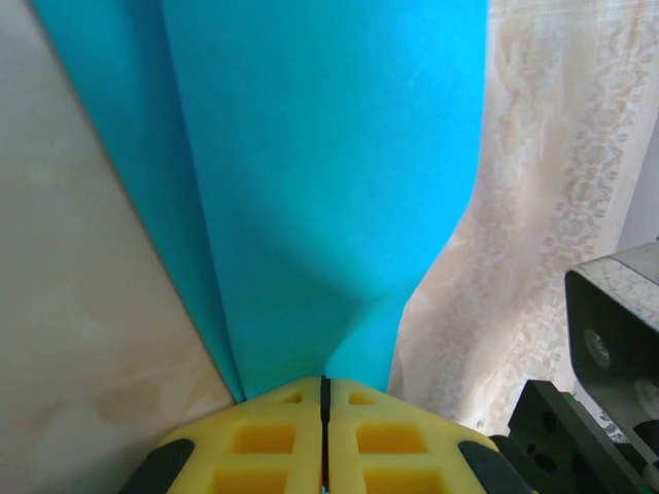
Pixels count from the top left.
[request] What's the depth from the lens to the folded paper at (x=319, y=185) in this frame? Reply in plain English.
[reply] In camera coordinates, the folded paper at (x=319, y=185) has a depth of 0.076 metres.
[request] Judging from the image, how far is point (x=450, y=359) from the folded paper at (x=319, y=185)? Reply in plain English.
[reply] The folded paper at (x=319, y=185) lies at a distance from point (x=450, y=359) of about 0.114 metres.
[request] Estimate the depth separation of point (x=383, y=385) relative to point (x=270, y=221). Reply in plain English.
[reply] The depth of point (x=383, y=385) exceeds that of point (x=270, y=221) by 0.049 metres.
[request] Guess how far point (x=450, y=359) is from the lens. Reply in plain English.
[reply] Point (x=450, y=359) sits 0.161 metres from the camera.
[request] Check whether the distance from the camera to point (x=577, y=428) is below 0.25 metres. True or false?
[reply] true
